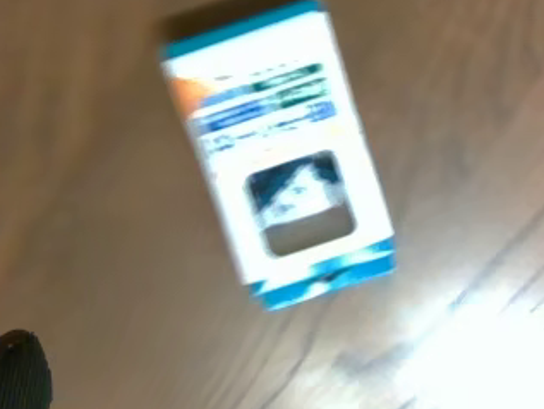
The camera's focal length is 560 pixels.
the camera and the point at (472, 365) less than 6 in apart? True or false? False
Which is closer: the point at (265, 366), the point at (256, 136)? The point at (256, 136) is in front.
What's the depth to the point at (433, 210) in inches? Its depth is about 11.6 in.
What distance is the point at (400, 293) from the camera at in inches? The point at (400, 293) sits about 12.1 in away.
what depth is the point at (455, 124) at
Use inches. The camera is 11.2 in from the point at (455, 124).
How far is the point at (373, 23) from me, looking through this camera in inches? I'd say 10.8 in.
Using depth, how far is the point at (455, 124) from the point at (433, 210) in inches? About 1.9 in apart.
